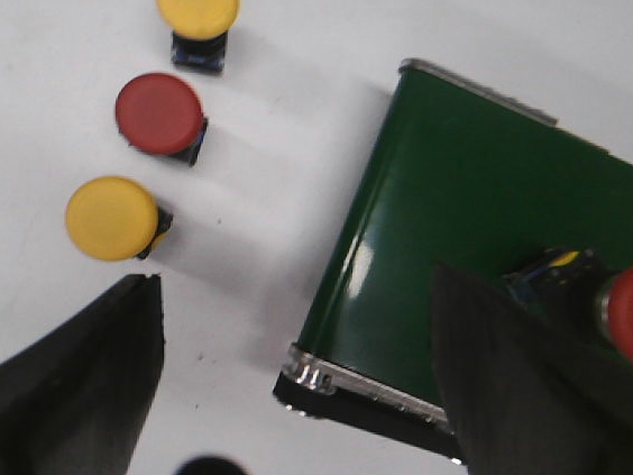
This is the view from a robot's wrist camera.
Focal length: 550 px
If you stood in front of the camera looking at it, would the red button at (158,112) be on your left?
no
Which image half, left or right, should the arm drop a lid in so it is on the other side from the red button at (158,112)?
right
